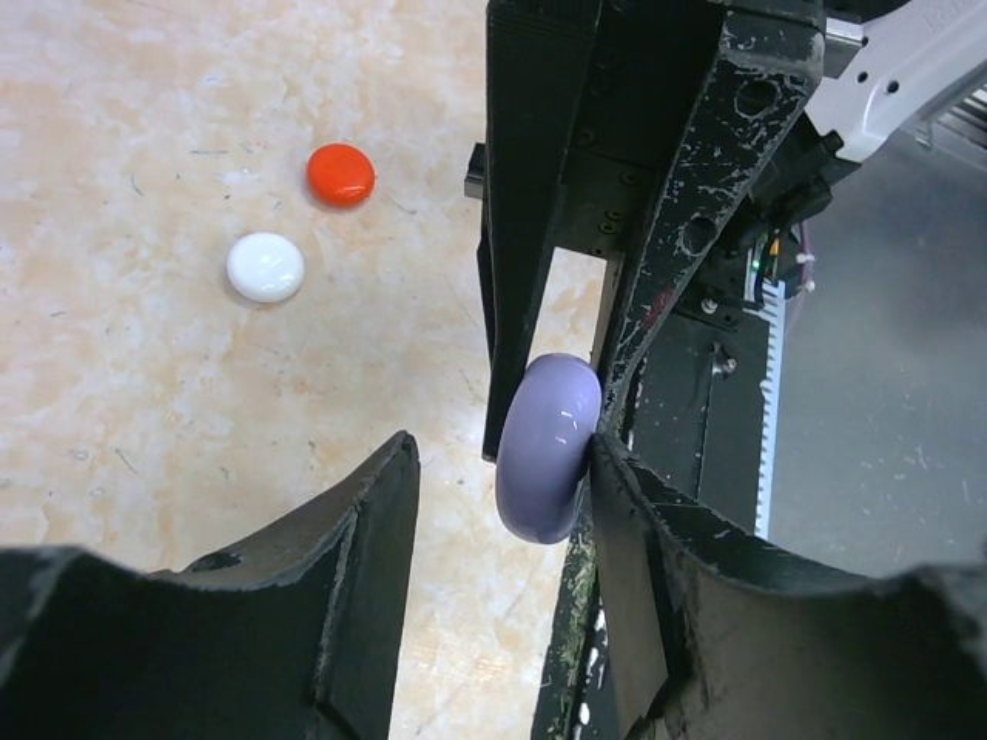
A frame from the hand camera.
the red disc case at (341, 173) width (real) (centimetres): 5.0
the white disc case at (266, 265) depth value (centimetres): 39.8
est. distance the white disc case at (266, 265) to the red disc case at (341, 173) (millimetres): 94
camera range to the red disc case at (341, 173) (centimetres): 43.9
